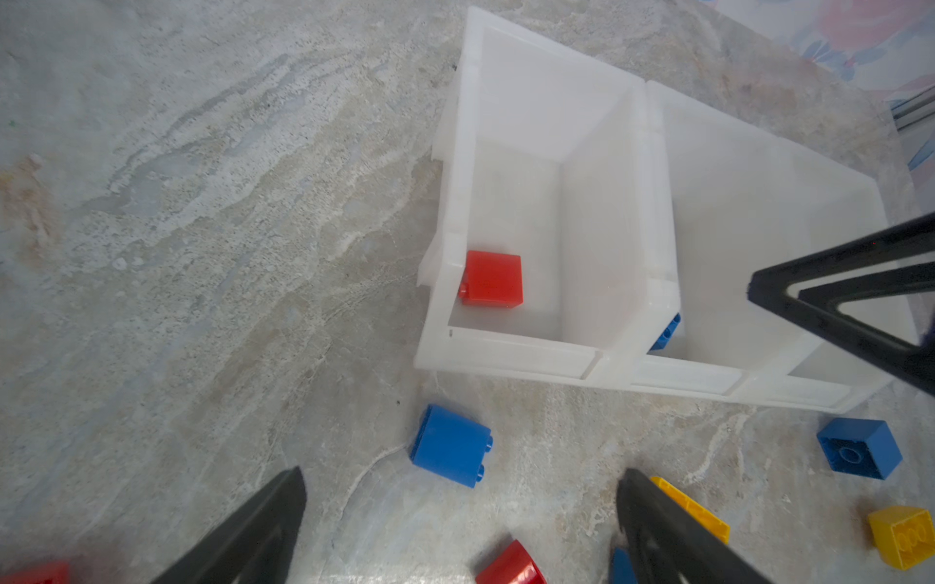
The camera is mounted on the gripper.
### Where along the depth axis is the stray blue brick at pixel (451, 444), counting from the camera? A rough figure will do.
Somewhere near 18 cm.

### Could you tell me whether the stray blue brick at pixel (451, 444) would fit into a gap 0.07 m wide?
yes

